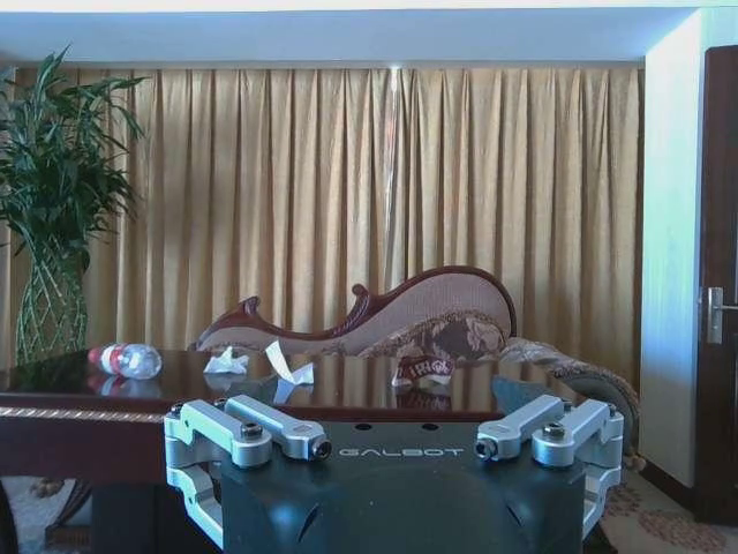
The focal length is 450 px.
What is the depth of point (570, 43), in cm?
239.8
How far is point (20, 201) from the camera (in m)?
2.178
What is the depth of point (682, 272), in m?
2.090
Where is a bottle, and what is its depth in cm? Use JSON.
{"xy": [129, 360], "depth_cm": 88.4}
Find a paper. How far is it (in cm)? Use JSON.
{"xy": [221, 364], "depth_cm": 94.4}
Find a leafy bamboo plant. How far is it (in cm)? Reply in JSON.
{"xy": [62, 185], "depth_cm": 222.8}
